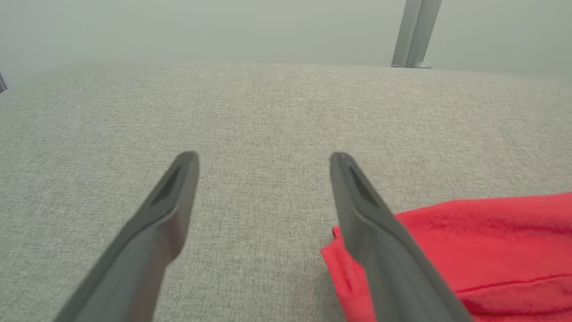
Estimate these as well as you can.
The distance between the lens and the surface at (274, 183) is 23 cm.
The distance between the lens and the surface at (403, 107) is 32 cm.
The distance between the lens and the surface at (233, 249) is 19 cm.
